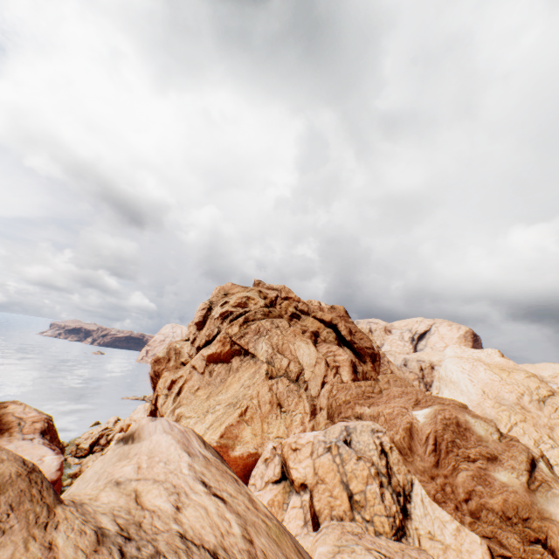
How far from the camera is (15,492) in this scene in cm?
182

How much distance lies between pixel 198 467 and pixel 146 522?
3.82 feet

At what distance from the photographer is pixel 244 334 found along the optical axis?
123 ft

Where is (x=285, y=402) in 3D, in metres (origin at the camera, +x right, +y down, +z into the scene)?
(0.65, 14.10, 32.12)

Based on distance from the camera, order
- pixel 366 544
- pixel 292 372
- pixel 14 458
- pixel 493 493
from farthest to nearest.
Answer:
pixel 292 372
pixel 493 493
pixel 366 544
pixel 14 458

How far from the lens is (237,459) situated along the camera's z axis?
2775 cm

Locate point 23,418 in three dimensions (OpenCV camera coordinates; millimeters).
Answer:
(-31786, 17274, 34656)

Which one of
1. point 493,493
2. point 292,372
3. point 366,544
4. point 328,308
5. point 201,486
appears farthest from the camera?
point 328,308

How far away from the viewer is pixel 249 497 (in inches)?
129

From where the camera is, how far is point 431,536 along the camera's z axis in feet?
66.5

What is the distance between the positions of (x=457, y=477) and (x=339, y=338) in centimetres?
2501

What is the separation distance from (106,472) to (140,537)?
4.59 feet

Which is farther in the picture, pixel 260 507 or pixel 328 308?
pixel 328 308

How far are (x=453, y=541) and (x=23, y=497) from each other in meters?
28.9

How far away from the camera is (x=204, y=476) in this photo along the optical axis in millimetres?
3303

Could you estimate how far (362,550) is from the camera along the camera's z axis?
20.6ft

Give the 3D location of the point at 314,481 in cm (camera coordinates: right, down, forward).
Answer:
(282, 1651, 2283)

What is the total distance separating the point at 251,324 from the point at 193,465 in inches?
1397

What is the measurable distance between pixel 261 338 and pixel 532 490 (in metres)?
28.0

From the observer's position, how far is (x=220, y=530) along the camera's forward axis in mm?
2588

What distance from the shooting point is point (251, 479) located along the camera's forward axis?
86.0 ft

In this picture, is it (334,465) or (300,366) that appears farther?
(300,366)

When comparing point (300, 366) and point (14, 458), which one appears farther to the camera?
point (300, 366)
